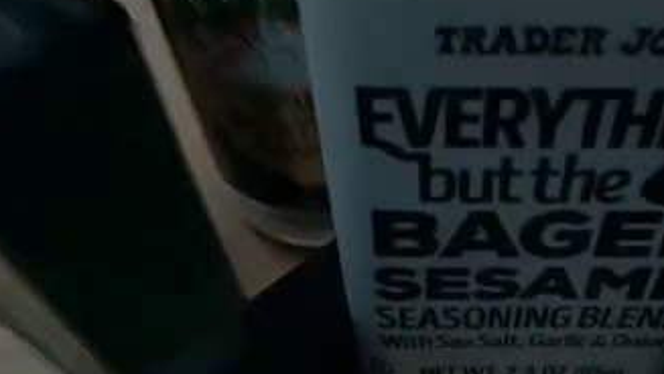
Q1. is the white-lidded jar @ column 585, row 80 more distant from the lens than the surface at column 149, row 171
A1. no

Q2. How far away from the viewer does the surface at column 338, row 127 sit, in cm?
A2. approximately 6.0 cm

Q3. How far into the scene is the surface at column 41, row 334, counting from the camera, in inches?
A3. approximately 5.0 in

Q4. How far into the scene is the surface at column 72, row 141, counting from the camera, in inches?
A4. approximately 3.4 in

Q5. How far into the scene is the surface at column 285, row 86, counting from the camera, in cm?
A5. approximately 12.0 cm

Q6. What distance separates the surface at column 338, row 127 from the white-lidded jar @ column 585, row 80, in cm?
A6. approximately 2.2 cm

